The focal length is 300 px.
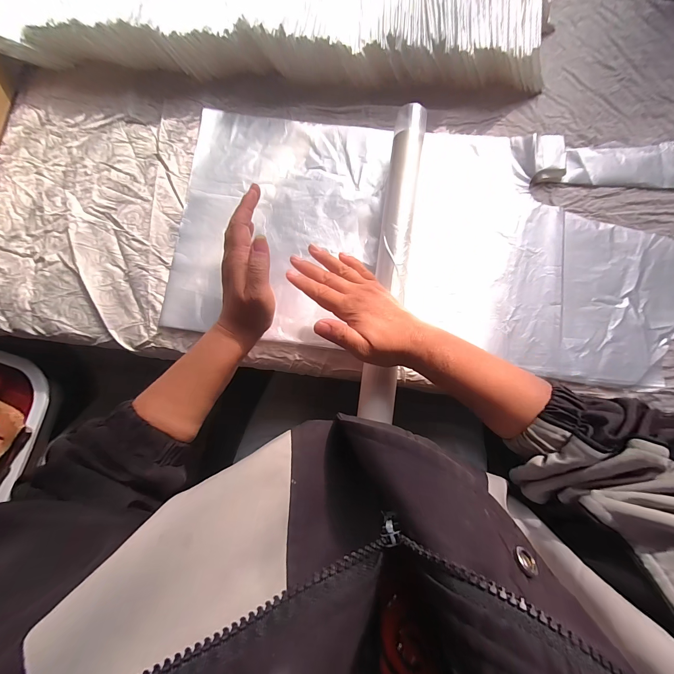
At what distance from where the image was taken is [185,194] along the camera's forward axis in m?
0.40

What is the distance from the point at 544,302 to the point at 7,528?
503 millimetres

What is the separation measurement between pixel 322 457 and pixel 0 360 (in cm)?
57.4

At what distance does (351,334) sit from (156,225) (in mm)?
315

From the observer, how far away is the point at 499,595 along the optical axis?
0.354 ft

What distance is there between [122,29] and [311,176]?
305mm

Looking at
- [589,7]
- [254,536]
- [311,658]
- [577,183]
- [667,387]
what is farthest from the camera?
[589,7]

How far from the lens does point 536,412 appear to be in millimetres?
243

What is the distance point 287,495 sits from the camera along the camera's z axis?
185 millimetres

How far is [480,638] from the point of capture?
10.2cm

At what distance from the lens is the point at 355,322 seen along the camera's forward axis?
0.27m

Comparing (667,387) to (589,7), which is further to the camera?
(589,7)

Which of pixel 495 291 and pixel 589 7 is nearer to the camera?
pixel 495 291

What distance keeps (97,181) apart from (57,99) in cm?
15.4

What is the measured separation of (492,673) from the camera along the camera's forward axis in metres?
0.10

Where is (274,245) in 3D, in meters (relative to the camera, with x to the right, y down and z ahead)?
(-0.080, -0.118, 0.380)

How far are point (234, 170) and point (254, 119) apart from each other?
0.08 m

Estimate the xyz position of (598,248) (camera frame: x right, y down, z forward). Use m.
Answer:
(0.328, -0.111, 0.372)

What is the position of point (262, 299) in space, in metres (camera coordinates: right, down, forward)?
(-0.067, -0.034, 0.269)

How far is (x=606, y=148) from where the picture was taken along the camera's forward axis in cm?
39.4

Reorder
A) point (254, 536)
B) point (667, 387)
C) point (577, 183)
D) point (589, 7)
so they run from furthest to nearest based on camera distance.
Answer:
point (589, 7) > point (577, 183) > point (667, 387) > point (254, 536)

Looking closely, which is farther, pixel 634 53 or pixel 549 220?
pixel 634 53

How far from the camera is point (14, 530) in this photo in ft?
0.55
